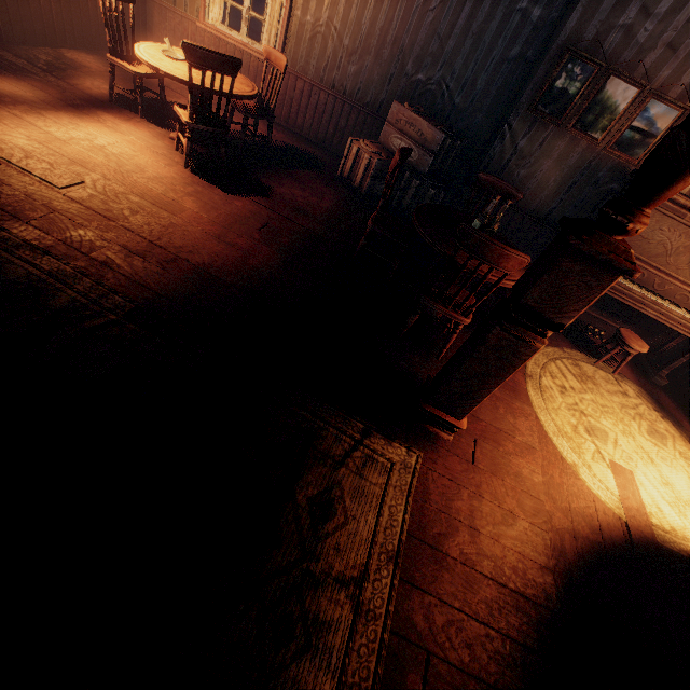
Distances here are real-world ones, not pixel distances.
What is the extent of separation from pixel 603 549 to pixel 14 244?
189 inches

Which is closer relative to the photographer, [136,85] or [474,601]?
[474,601]

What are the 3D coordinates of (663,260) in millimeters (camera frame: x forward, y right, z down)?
(4285, 3957, -1051)

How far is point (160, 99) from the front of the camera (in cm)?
527

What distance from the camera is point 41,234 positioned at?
8.73ft

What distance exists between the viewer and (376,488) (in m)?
2.19

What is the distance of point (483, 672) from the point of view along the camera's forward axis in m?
1.75

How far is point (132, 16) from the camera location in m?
4.30

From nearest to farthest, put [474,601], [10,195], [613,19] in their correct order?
[474,601], [10,195], [613,19]

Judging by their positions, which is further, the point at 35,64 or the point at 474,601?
the point at 35,64

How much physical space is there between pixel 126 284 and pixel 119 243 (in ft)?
1.73

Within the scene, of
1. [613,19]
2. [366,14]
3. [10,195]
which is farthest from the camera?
[366,14]

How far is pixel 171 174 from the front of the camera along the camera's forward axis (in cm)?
394

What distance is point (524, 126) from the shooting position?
4414 millimetres

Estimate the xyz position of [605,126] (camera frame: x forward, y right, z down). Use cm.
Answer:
(414, 312, -262)

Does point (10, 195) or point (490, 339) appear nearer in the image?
point (490, 339)

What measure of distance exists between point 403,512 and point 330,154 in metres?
6.22

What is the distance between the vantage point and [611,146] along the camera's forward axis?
4234 mm

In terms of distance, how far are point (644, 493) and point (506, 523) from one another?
5.58ft

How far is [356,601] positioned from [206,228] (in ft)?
11.0

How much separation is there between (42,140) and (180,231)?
1796 millimetres

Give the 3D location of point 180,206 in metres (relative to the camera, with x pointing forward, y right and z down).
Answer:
(3.57, -1.70, -1.43)

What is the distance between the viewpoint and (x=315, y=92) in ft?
19.8
